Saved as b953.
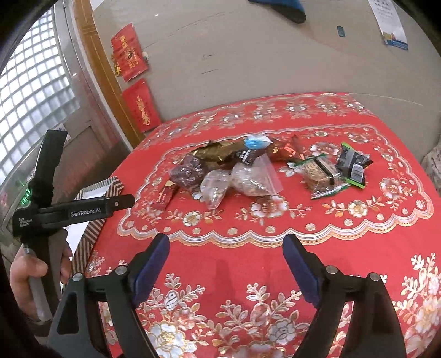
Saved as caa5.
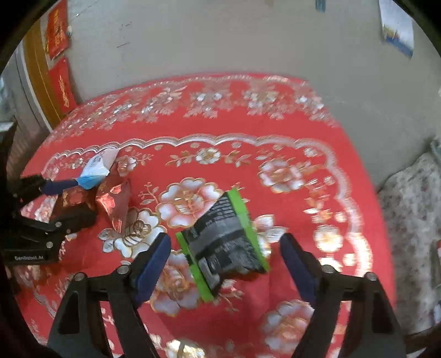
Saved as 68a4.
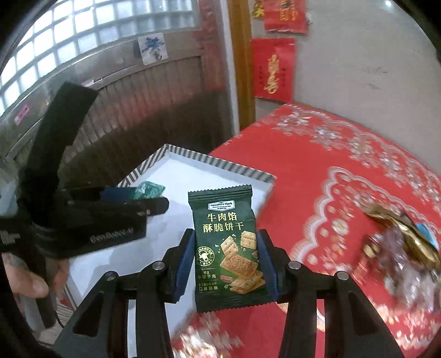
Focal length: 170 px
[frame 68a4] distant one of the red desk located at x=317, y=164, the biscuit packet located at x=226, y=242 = red desk
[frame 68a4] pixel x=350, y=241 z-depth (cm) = 18.2
